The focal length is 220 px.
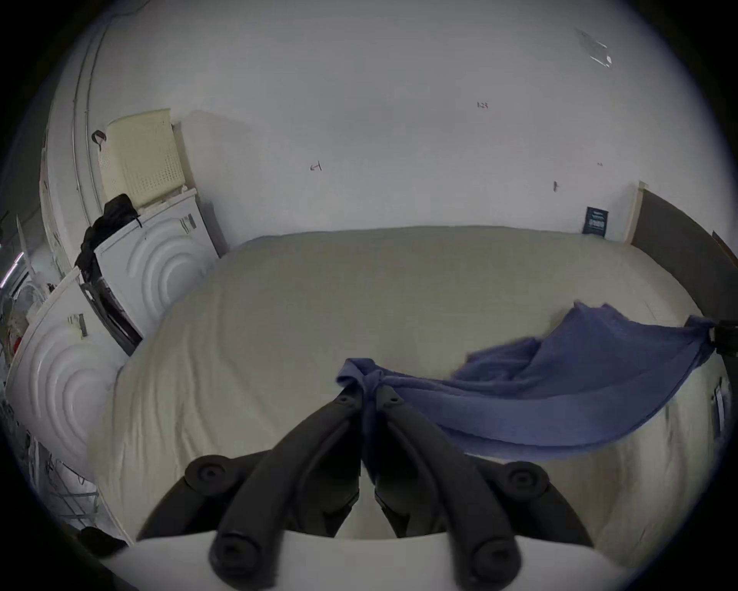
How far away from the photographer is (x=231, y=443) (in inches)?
8.76

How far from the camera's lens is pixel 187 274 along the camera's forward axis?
721mm

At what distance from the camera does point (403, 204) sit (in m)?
0.775

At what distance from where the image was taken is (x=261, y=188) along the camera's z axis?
799mm

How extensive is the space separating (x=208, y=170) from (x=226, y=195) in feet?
0.580

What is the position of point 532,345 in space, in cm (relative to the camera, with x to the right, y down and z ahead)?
(25.3, 7.6, 27.2)

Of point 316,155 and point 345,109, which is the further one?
point 316,155

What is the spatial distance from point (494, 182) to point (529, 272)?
0.424 metres

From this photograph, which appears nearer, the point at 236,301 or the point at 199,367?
the point at 199,367

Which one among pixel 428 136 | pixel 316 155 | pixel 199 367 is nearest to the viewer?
pixel 199 367

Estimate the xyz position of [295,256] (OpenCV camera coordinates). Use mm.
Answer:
(-244, -132, 677)

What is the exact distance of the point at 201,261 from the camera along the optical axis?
2.633ft

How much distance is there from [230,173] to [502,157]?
113.2cm

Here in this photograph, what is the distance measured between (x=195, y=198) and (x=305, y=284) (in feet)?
2.604

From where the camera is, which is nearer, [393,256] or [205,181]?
[393,256]

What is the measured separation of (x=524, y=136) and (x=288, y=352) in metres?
0.994

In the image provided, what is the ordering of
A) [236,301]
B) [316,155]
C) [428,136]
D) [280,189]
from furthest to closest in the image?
1. [280,189]
2. [316,155]
3. [428,136]
4. [236,301]

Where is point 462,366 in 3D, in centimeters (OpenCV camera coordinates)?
(13.4, 10.1, 28.6)

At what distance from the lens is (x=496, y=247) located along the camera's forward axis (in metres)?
0.571

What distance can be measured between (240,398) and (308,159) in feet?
2.656

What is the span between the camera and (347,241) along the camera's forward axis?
2.386 ft

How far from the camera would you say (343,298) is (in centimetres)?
45.8

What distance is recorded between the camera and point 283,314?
44.0 centimetres
